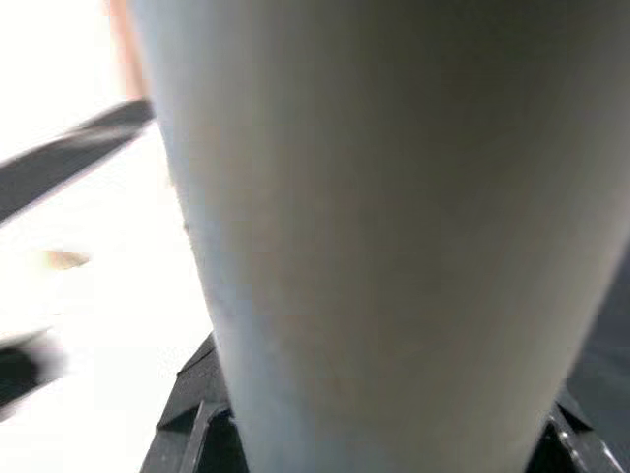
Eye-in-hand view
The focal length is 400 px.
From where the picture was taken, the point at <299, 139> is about 4 cm away.
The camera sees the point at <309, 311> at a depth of 5 cm.
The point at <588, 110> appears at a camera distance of 4 cm.
